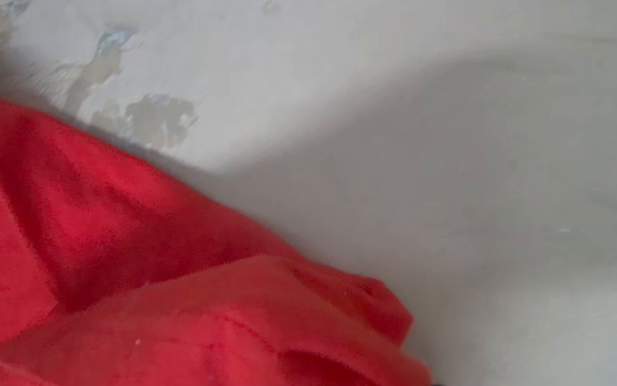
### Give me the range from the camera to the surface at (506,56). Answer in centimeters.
16.2 centimeters

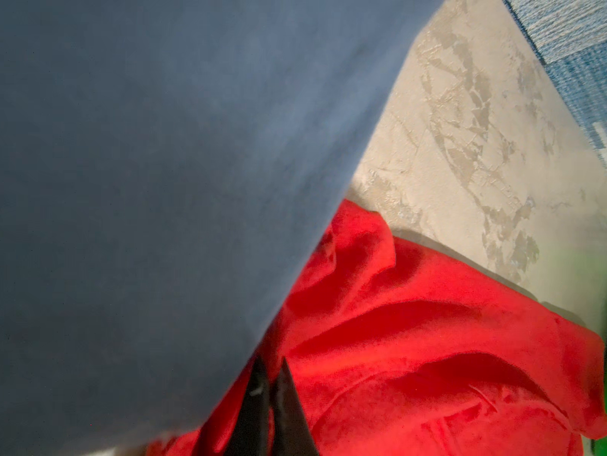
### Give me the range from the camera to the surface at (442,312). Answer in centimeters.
21.6 centimeters

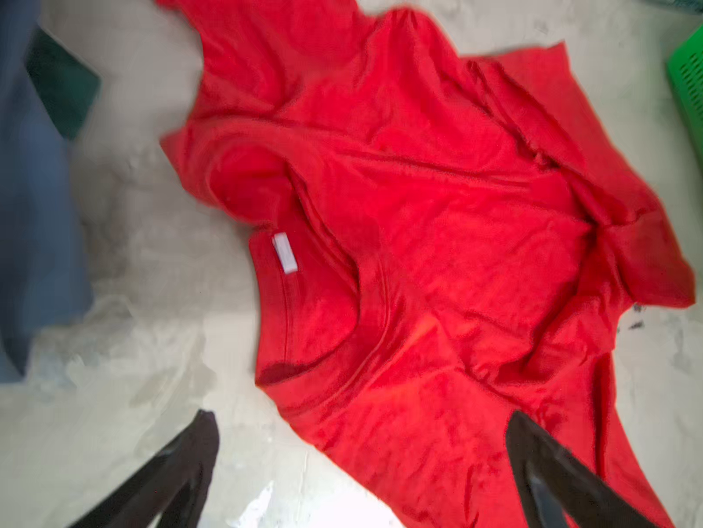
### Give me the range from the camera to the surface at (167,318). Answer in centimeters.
20.2 centimeters

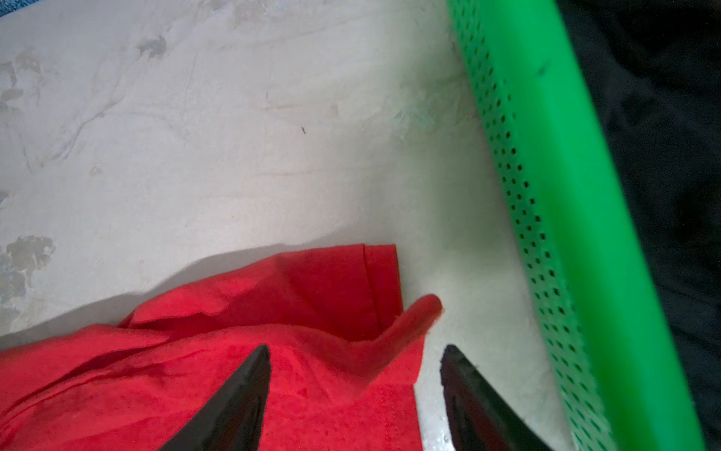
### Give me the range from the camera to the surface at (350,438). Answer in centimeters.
15.0 centimeters

